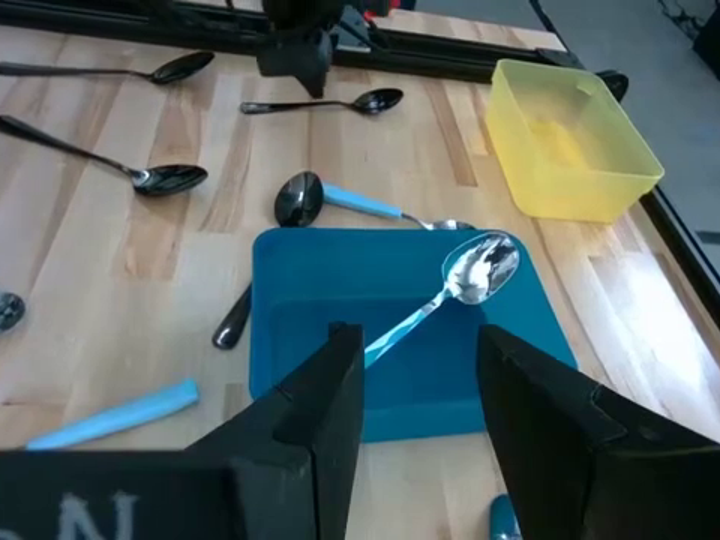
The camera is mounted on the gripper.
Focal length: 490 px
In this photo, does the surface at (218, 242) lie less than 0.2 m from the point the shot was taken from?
no

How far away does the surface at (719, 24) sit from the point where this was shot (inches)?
Roughly 112.6 in.

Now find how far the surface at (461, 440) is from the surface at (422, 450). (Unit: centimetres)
I'd say 2.7 cm.

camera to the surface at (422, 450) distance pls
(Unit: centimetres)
30.1 cm.

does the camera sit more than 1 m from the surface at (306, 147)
no

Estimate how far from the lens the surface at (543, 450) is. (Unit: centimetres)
About 7.3 cm.

